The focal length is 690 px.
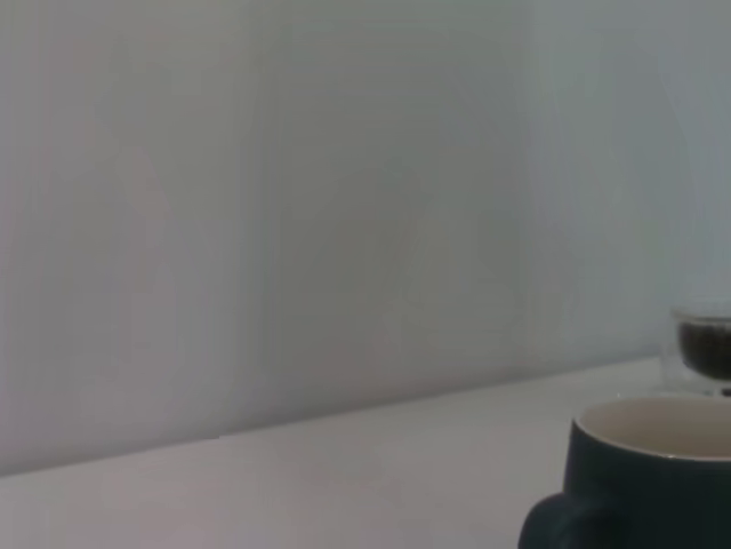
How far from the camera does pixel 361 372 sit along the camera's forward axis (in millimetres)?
609

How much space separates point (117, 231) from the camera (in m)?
0.507

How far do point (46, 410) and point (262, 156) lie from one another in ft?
0.802

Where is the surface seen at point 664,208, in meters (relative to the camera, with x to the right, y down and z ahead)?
(0.316, -0.071, 0.725)

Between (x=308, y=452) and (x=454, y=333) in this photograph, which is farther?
(x=454, y=333)

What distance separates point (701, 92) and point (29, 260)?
2.141ft

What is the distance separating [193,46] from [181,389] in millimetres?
258

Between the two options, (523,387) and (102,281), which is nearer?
(102,281)

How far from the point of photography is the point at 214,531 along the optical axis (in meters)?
0.417

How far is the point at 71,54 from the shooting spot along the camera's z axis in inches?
18.86

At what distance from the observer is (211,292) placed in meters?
0.543

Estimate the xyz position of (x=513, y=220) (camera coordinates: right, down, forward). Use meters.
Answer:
(0.146, -0.054, 0.652)

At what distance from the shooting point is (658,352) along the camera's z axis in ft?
2.468

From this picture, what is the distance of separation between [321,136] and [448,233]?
0.148 m

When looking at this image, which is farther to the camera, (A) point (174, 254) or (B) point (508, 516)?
(A) point (174, 254)

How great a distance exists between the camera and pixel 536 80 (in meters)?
0.641

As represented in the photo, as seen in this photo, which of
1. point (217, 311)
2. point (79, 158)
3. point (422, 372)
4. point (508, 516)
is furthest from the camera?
point (422, 372)

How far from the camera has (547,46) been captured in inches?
25.22

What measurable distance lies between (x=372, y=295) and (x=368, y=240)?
4.8 cm

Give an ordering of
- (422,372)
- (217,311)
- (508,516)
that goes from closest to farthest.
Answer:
(508,516)
(217,311)
(422,372)

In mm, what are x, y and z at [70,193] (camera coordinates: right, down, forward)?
(-201, -59, 491)

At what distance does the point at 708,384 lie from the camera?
561 mm

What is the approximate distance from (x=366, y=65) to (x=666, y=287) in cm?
40.8
